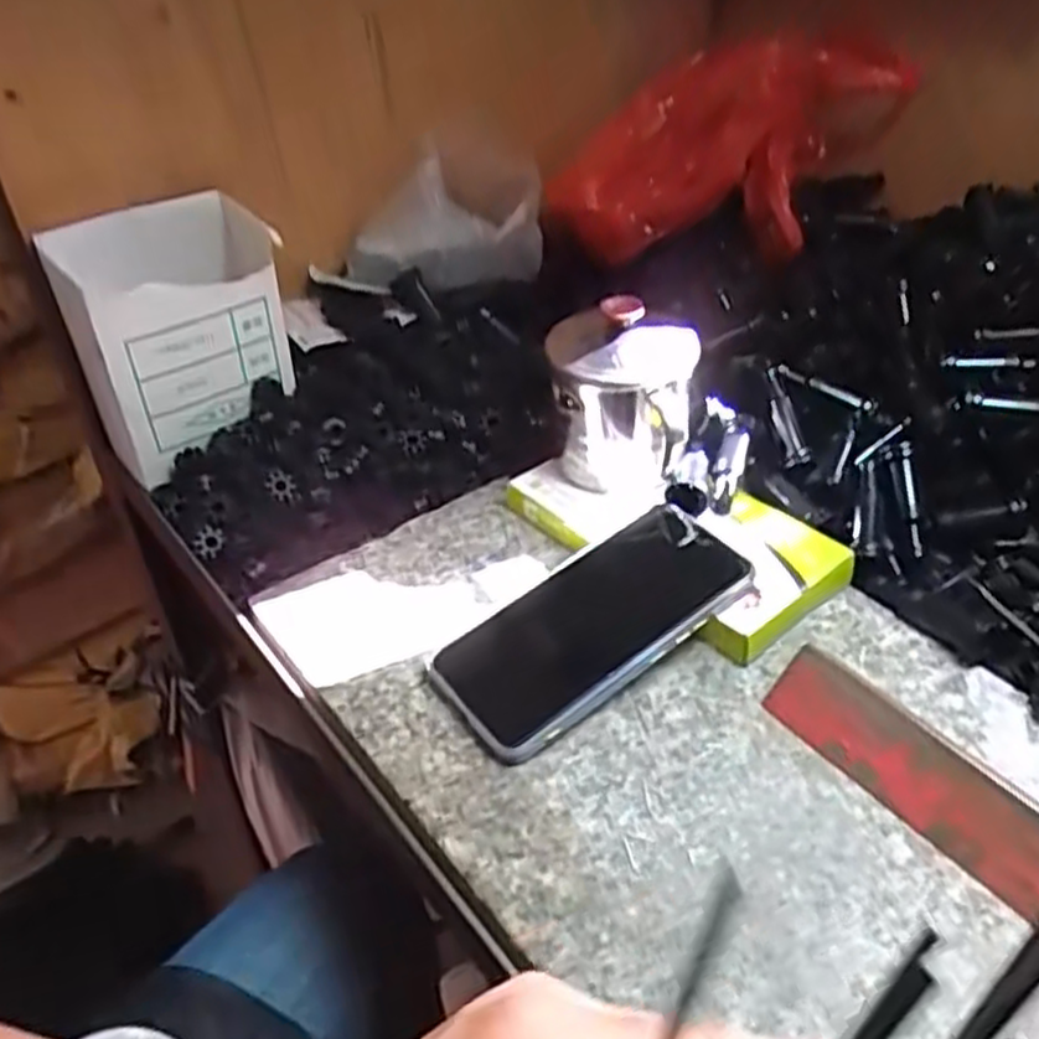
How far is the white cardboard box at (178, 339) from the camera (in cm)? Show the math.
Edge pixels: (57, 227), (156, 488)
True size ≈ 17.7 cm
Size in the image = √((156 − 57)² + (488 − 227)²) = 279 px
Focal length ≈ 900 px
Distance from the camera = focal length × true size ÷ size in the image = 900 × 17.7 ÷ 279 = 57.1 cm
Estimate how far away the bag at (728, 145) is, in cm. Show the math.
Edge pixels: (545, 207), (915, 72)
True size ≈ 30.9 cm
Size in the image = √((915 − 545)² + (207 − 72)²) = 394 px
Distance from the camera = focal length × true size ÷ size in the image = 900 × 30.9 ÷ 394 = 70.6 cm
